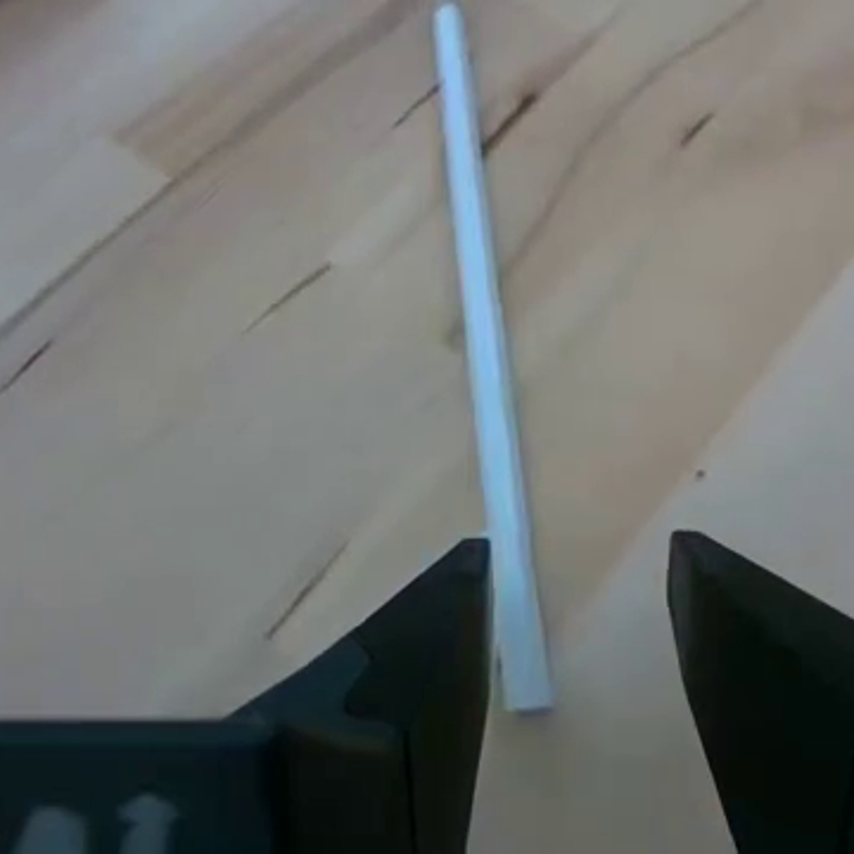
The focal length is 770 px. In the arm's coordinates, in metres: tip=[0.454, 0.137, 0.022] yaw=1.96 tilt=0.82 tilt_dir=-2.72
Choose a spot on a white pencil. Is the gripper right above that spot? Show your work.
White pencil: at (515, 601)
Spot straight below the gripper: (570, 611)
Error right in the picture ≈ -0.010 m
Error up in the picture ≈ 0.002 m
Picture right, in the arm's axes = (cos(yaw), sin(yaw)) = (cos(1.96), sin(1.96)) = (-0.379, 0.925)
Picture up, in the arm's axes = (-sin(yaw), cos(yaw)) = (-0.925, -0.379)
Move = error right × picture right + error up × picture up = -0.010 × (-0.379, 0.925) + 0.002 × (-0.925, -0.379) = (0.002, -0.010) m
New position = tip + move = (0.454, 0.137) + (0.002, -0.010) = (0.456, 0.127) m
Length of the move = √(0.002² + (-0.010)²) = 0.010 m
Lined up (within 0.02 m)? 0.010 < 0.02, so yes
